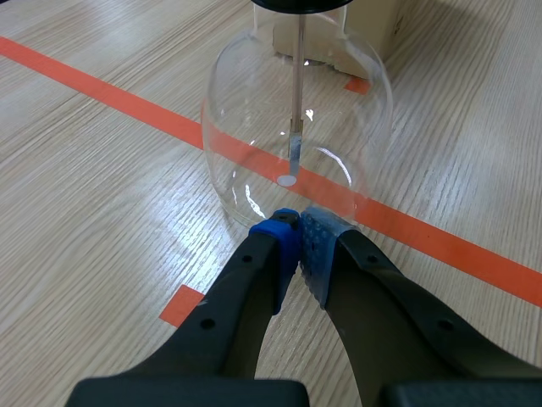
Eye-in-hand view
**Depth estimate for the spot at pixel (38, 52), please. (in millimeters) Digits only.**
286

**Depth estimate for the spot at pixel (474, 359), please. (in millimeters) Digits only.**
66

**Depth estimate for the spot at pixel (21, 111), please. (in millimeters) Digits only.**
244

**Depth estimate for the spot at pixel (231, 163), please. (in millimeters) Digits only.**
215

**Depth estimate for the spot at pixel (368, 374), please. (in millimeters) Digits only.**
101

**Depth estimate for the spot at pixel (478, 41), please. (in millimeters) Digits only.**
299

